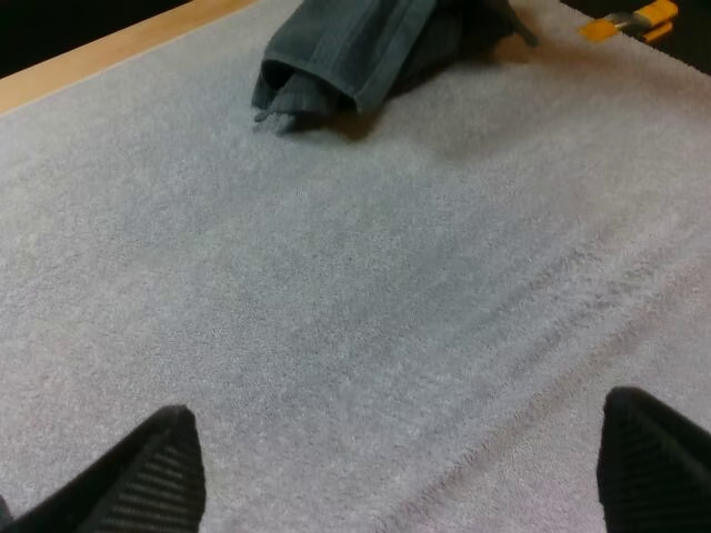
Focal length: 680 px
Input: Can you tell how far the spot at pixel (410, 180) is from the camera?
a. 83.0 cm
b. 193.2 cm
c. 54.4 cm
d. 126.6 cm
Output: c
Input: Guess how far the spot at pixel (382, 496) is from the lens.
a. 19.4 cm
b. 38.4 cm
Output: b
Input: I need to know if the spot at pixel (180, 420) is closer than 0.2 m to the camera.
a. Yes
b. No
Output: a
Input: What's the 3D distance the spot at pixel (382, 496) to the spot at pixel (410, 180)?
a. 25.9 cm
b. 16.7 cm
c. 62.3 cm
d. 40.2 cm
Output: a
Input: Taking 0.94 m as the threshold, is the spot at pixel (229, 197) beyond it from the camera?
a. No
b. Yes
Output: a
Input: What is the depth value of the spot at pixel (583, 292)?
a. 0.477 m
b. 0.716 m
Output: a
